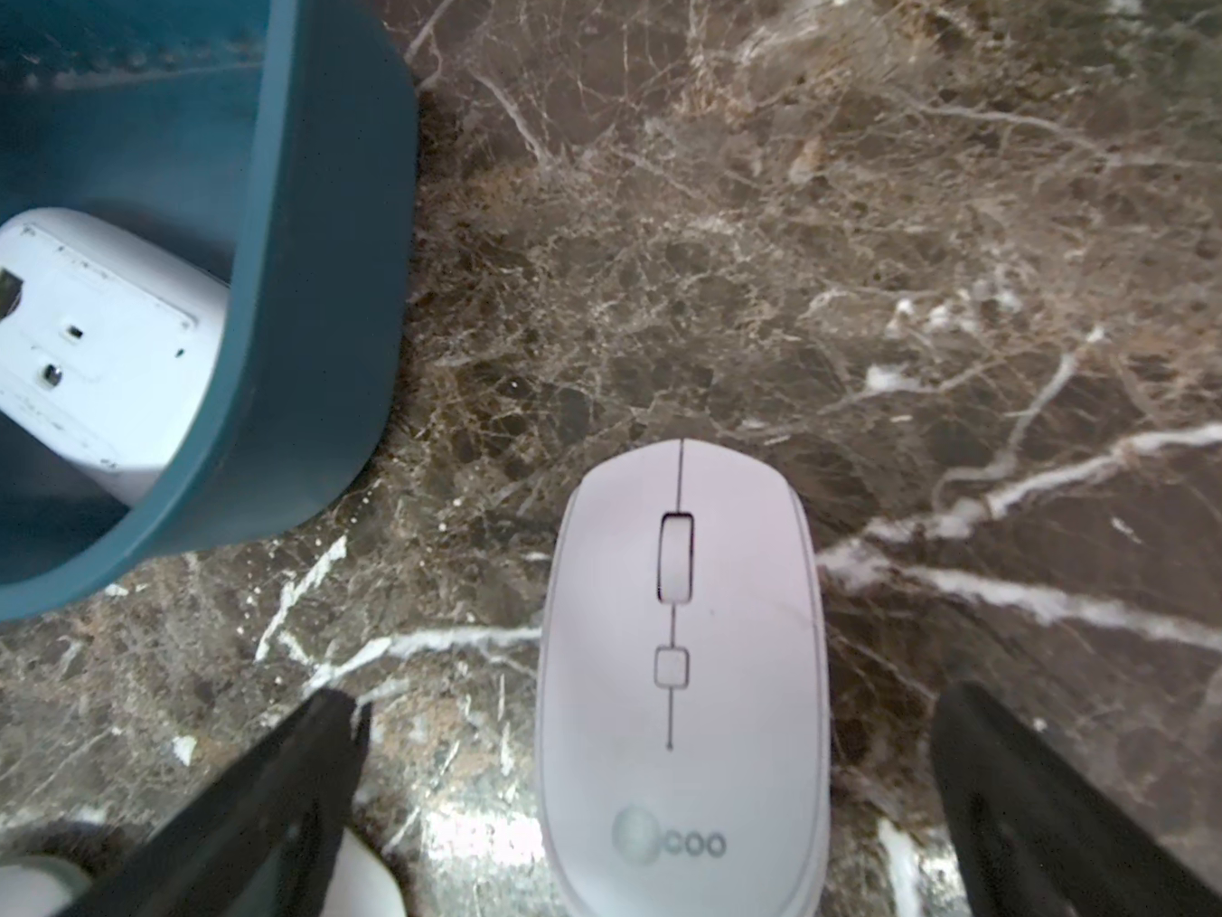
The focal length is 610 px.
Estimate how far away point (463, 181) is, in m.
0.176
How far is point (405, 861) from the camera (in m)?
0.148
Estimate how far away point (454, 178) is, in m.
0.176
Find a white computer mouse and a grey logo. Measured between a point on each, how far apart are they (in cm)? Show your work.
White computer mouse: pixel (683, 706), depth ≈ 11.4 cm
Grey logo: pixel (641, 842), depth ≈ 11.0 cm
Offset in the image plane ≈ 2.2 cm
Depth offset = 11.4 - 11.0 = 0.4 cm
Straight-line distance = sqrt(offset in the image plane^2 + depth offset^2) = sqrt(2.2^2 + 0.4^2) = 2.2 cm
